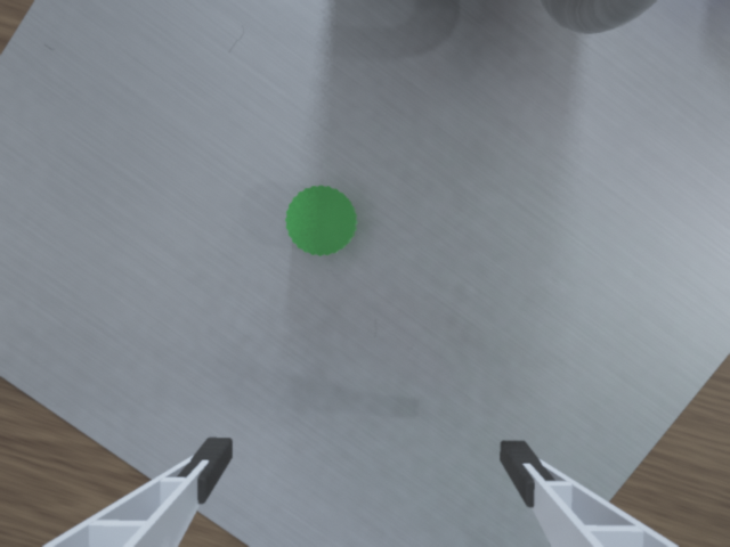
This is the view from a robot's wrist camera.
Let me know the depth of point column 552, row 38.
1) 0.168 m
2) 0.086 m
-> 1
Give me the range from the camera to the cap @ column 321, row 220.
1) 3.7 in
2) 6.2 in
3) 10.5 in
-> 2
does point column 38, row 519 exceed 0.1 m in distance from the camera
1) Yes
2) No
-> 1
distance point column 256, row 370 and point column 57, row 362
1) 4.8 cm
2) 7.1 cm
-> 2
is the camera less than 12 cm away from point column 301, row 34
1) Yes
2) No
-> 2
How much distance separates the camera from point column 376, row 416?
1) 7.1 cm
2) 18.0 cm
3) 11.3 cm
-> 2
